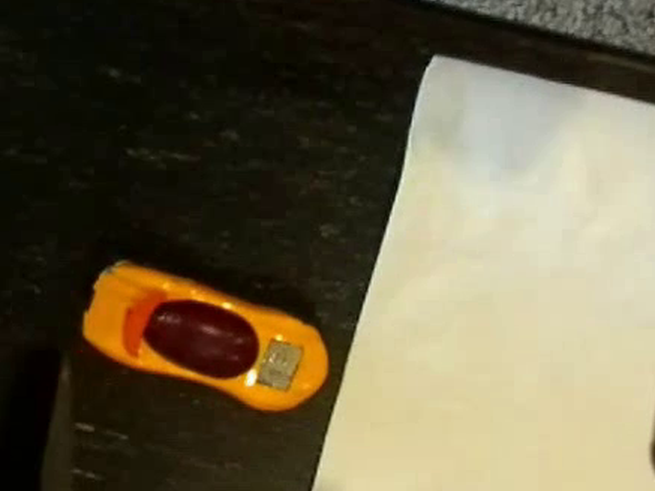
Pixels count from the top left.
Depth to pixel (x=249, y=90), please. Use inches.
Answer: 12.7 inches, roughly.
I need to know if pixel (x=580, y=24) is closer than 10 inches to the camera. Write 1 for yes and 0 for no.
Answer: 0
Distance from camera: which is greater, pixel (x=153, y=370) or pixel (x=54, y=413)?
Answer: I think pixel (x=153, y=370).
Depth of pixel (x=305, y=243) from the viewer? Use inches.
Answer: Maybe 13.1 inches.
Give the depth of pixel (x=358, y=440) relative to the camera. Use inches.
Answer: 13.6 inches or so.
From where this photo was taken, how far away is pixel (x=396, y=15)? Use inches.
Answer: The depth is 12.7 inches.
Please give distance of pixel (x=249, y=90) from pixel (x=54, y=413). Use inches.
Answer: It comes to 8.0 inches.
